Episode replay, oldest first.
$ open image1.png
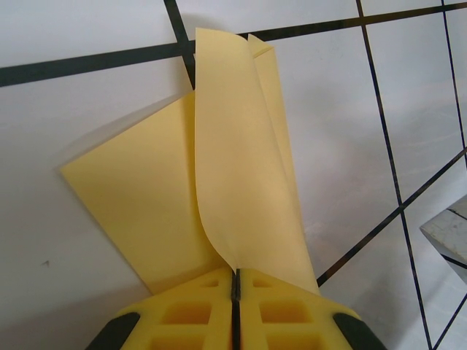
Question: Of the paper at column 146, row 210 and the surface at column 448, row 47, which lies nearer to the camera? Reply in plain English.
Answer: The paper at column 146, row 210 is closer.

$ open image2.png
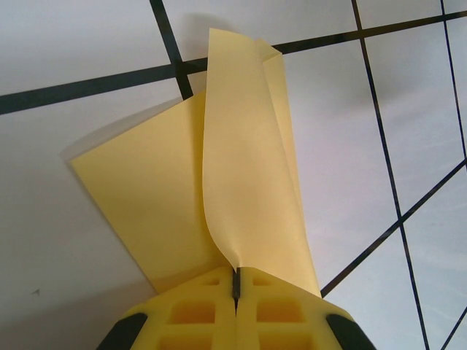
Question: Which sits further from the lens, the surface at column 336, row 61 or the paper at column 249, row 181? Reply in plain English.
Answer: The surface at column 336, row 61 is farther.

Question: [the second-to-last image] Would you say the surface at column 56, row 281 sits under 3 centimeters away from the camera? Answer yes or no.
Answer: No.

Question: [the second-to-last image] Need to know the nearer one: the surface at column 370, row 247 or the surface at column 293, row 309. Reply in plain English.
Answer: Should be the surface at column 293, row 309.

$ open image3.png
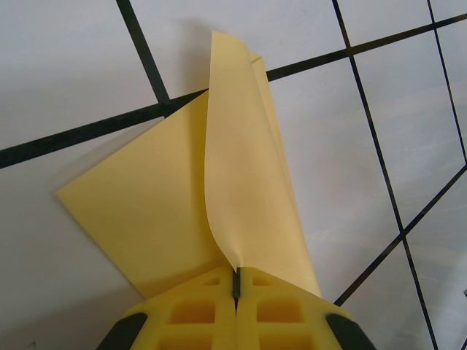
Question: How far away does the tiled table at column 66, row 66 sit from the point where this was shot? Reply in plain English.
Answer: Looks like 7.4 centimeters.

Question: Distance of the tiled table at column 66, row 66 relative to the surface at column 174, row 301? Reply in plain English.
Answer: ~6.6 centimeters

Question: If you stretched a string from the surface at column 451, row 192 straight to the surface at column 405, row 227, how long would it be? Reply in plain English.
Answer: Around 6.3 centimeters.

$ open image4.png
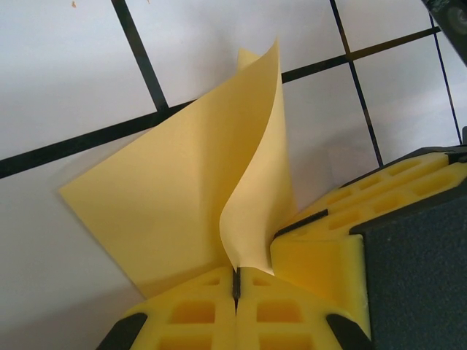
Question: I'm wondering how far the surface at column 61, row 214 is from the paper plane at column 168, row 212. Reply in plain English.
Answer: Roughly 2.8 centimeters in a straight line.

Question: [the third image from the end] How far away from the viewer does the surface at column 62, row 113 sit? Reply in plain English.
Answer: Roughly 7.0 centimeters from the viewpoint.

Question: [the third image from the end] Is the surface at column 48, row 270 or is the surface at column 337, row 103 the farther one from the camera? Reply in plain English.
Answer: It's the surface at column 337, row 103.

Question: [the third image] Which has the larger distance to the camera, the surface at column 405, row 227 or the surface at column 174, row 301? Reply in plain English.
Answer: The surface at column 405, row 227, by depth.

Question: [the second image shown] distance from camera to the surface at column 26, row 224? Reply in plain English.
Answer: Looks like 6.6 centimeters.

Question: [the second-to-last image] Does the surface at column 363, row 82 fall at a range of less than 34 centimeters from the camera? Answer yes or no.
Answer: Yes.

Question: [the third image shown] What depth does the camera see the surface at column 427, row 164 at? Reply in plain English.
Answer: Depth: 17.4 centimeters.

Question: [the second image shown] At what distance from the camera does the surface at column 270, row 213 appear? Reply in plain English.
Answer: That's 9.4 centimeters.

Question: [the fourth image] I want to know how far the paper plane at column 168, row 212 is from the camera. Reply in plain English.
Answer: About 8.6 centimeters.

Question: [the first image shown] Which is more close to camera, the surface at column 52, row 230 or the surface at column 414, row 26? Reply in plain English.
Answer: the surface at column 52, row 230

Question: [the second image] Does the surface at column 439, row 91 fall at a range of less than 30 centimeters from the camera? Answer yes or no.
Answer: Yes.

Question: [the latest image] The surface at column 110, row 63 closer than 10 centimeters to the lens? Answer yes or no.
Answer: Yes.

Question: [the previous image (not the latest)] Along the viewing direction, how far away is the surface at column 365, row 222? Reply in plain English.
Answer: Estimated at 13.8 centimeters.

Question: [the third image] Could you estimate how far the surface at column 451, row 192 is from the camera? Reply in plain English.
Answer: About 19.1 centimeters.

